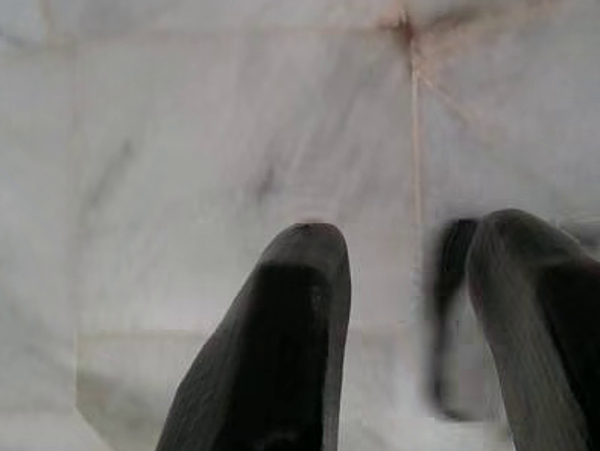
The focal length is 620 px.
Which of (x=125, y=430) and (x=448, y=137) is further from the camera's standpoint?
(x=125, y=430)

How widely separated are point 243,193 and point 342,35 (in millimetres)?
204

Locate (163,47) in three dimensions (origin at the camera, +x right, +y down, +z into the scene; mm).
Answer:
(-152, -200, 706)

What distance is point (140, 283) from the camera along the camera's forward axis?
0.72 metres

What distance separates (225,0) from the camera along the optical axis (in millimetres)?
690

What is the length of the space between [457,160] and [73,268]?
0.45 m

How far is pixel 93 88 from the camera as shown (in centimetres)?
72.5

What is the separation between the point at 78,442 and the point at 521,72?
0.64 metres

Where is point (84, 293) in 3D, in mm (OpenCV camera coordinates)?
(-242, 77, 735)

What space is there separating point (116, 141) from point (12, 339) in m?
0.26

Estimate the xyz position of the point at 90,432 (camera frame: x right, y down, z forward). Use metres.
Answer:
(-0.235, 0.233, 0.740)

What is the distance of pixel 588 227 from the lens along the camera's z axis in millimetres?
619

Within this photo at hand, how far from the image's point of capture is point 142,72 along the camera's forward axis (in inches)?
28.04

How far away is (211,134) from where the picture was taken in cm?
69.8

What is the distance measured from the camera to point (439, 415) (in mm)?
658

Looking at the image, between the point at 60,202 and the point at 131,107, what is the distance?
0.14m

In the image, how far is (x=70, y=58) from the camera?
73.0cm

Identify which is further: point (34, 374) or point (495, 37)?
point (34, 374)

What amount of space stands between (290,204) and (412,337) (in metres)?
0.20

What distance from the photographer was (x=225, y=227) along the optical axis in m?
0.70

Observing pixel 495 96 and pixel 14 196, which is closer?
pixel 495 96
